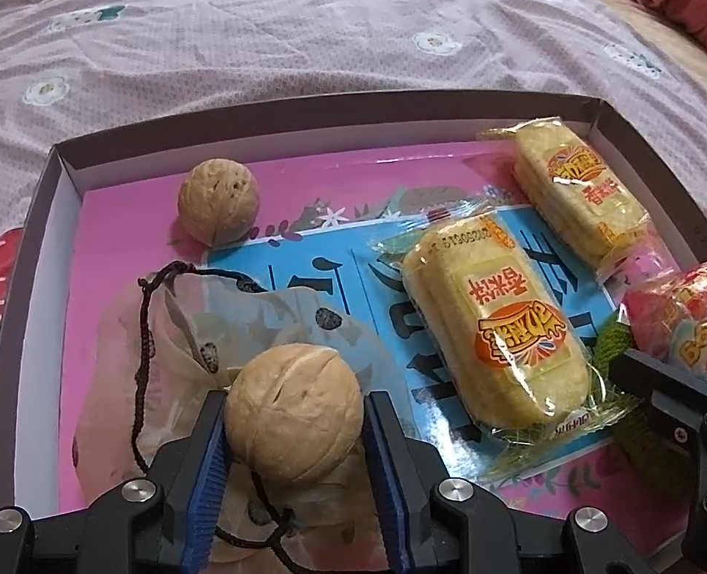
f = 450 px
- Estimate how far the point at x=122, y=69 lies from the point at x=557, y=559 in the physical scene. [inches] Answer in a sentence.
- distance from the point at x=557, y=559 to the point at x=122, y=69 is roughly 12.6 in
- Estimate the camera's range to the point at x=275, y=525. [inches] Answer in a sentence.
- Relative to the camera, the point at x=275, y=525 sits at a depth of 3.8 in.
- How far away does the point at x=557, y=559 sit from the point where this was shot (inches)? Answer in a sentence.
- The camera is separated from the point at x=557, y=559 by 2.6 in.
